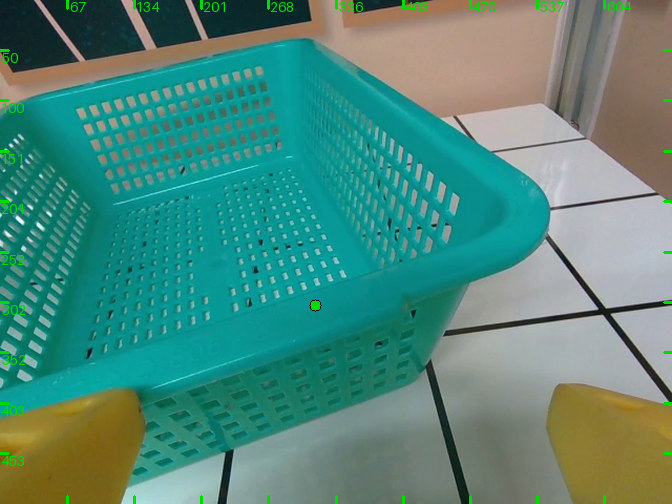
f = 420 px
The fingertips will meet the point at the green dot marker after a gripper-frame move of 0.3 inches left, 0.4 inches up and 1.0 inches forward.
